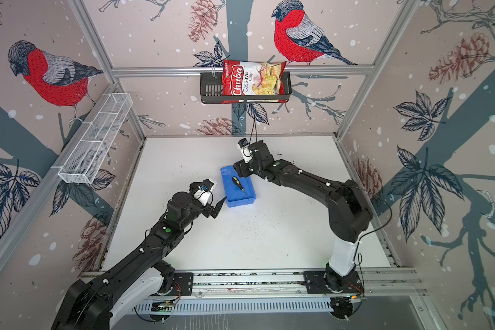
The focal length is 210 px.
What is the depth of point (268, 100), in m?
0.923
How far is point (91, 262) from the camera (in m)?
0.831
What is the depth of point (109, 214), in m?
0.952
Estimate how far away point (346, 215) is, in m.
0.490
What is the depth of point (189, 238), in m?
0.854
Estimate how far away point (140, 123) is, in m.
1.200
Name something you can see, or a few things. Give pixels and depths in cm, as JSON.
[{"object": "white wire mesh basket", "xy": [84, 162], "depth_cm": 71.7}]
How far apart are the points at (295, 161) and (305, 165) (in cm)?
5.8
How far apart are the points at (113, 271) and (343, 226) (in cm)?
54.6
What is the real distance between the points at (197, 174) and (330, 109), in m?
0.813
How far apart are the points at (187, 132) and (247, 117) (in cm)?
38.0
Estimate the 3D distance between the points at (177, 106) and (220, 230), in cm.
67.8
